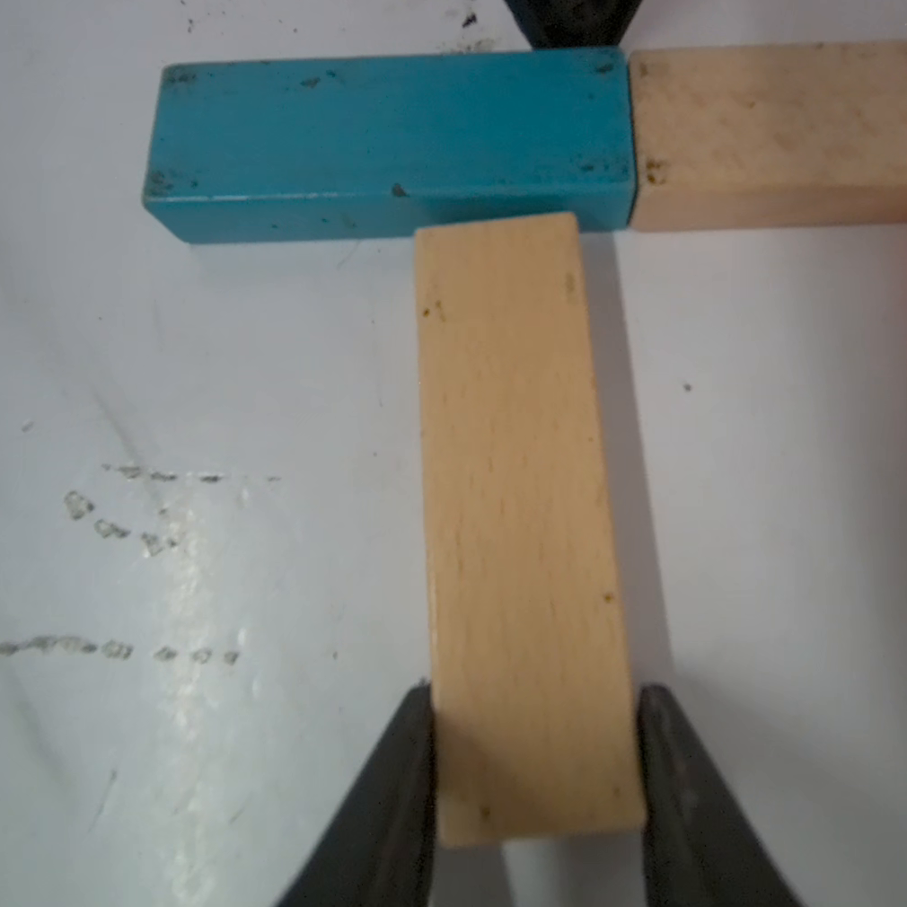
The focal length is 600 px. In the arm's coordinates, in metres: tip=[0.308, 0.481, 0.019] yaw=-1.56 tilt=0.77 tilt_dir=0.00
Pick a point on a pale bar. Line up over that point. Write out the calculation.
Pale bar: at (523, 522)
Going straight down, the gripper lands at: (537, 727)
Offset right in the picture ≈ -0.003 m
Offset up in the picture ≈ 0.029 m
Picture right, in the arm's axes = (cos(yaw), sin(yaw)) = (cos(-1.56), sin(-1.56)) = (0.011, -1.000)
Picture up, in the arm's axes = (-sin(yaw), cos(yaw)) = (1.000, 0.011)
Move = offset right × picture right + offset up × picture up = -0.003 × (0.011, -1.000) + 0.029 × (1.000, 0.011) = (0.029, 0.003) m
Target = tip + move = (0.308, 0.481) + (0.029, 0.003) = (0.337, 0.484) m
Distance to move = √(0.029² + 0.003²) = 0.029 m
Lined up already (within 0.02 m)? 0.029 ≥ 0.02, so no
